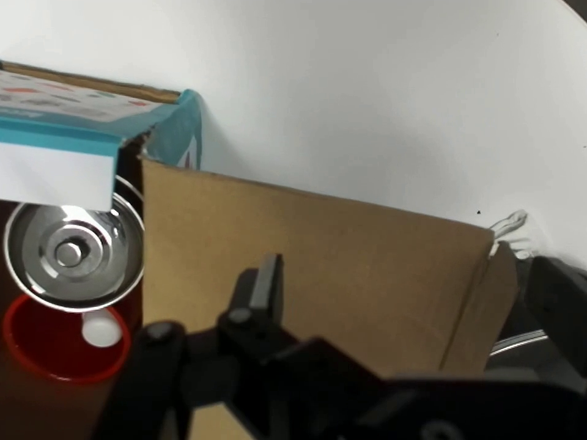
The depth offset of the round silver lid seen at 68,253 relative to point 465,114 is -2.0 inches.
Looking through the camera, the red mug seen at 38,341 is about 14.5 inches away.
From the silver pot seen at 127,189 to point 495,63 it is 11.9 inches.
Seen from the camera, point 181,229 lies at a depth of 8.2 inches.
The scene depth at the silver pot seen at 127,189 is 12.8 inches.
